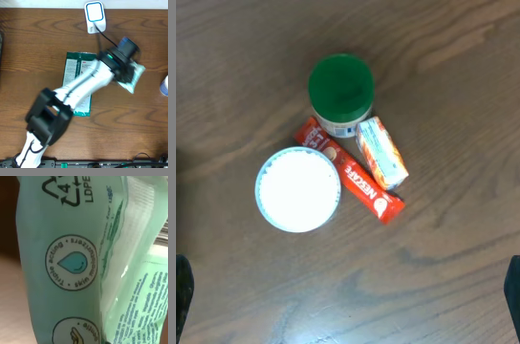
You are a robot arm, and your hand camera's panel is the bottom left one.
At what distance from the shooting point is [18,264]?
17.3 centimetres

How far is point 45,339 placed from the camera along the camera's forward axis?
0.068 metres

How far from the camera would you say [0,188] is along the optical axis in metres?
0.163

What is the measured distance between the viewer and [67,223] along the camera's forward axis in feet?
0.227

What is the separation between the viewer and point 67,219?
0.228 feet

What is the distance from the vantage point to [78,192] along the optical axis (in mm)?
71

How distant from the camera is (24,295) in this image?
0.177 metres

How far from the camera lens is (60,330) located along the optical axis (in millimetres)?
68

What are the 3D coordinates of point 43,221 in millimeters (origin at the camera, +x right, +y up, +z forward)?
(-10, 10, 69)

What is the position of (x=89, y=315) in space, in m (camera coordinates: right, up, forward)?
(0.001, -0.014, 0.068)

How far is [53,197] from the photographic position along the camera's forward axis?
7.0 centimetres

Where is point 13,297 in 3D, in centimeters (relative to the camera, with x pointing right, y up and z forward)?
(-4.6, -2.4, 17.4)
